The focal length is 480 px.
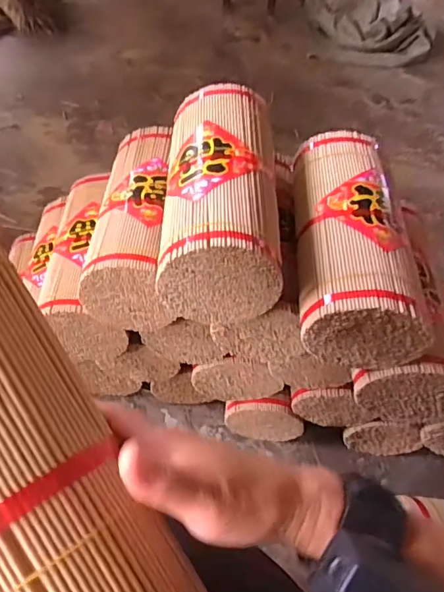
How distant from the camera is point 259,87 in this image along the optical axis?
77.00 inches

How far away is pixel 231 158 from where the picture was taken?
60.9 cm

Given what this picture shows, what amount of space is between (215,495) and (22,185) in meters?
1.345

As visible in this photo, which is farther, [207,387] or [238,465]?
[207,387]

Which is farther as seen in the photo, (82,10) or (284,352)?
(82,10)

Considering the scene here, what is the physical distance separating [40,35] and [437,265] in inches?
66.37

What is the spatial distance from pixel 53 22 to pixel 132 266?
185.6 centimetres

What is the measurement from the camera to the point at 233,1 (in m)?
2.503

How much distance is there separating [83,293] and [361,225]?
1.156 feet

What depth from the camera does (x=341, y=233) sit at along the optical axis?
60.1cm

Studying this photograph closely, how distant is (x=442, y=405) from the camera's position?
65.8 centimetres

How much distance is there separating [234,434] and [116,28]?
6.031 ft

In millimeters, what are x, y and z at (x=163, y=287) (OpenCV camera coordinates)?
(-67, -9, 550)

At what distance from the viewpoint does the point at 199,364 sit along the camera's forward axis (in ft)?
2.558

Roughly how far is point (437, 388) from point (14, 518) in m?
0.565

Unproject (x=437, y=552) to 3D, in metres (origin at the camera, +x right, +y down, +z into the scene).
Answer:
(0.118, 0.141, 0.260)

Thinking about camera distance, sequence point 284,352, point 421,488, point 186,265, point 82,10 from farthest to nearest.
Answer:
1. point 82,10
2. point 421,488
3. point 284,352
4. point 186,265

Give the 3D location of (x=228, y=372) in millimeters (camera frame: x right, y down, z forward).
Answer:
(11, 127, 787)

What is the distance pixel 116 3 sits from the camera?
87.89 inches

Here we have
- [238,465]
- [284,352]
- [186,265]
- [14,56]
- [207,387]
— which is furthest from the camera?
[14,56]

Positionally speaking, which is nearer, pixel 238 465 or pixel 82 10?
pixel 238 465

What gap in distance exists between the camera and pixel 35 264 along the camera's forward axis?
884 millimetres

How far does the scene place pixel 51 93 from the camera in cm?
171.7
